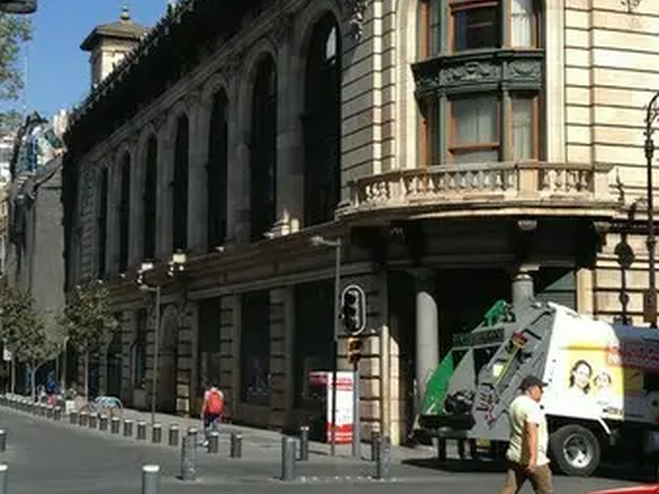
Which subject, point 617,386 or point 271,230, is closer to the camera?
point 617,386

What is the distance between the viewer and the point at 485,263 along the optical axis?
93.5 feet

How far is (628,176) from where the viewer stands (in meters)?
28.9

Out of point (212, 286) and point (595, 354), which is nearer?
point (595, 354)

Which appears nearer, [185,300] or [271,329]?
[271,329]

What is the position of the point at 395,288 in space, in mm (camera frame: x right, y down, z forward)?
(1795, 1141, 30435)

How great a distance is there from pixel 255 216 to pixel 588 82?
15505mm

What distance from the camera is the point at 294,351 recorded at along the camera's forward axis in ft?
118

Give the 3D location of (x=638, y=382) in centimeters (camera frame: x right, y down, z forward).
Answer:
(617, 270, 2264)

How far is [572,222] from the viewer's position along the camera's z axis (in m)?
28.1

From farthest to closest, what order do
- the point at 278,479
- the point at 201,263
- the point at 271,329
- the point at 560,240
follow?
the point at 201,263, the point at 271,329, the point at 560,240, the point at 278,479

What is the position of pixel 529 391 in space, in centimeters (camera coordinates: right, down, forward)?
(224, 163, 1261)

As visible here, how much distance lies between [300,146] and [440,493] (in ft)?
65.5

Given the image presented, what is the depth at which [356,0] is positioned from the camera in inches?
1249

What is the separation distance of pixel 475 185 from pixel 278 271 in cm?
1075

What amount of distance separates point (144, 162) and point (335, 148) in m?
22.4

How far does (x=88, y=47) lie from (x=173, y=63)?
28.0 metres

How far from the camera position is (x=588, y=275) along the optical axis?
2854cm

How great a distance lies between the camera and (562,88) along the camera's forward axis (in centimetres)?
2883

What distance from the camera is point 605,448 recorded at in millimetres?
23085

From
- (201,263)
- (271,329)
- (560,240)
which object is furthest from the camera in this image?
(201,263)

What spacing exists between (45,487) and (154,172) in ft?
121

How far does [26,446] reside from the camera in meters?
28.8
